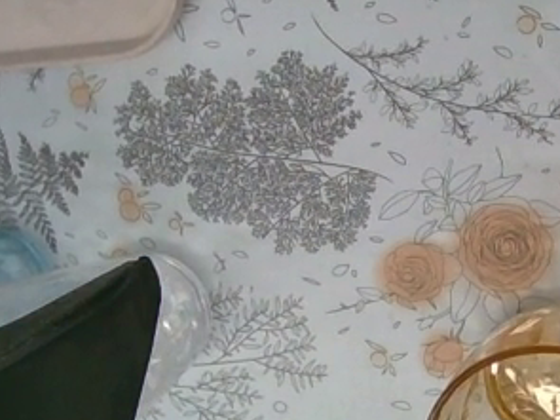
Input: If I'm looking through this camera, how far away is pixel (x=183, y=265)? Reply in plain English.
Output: It's 0.37 meters away.
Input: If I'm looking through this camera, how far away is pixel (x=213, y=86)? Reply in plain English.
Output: It's 0.35 meters away.
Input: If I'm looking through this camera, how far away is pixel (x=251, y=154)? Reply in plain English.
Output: It's 0.34 meters away.
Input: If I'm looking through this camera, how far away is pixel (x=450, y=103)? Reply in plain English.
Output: It's 0.31 meters away.
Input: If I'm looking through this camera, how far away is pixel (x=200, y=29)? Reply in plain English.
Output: It's 0.34 meters away.
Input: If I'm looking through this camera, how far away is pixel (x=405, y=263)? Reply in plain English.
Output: It's 0.33 meters away.
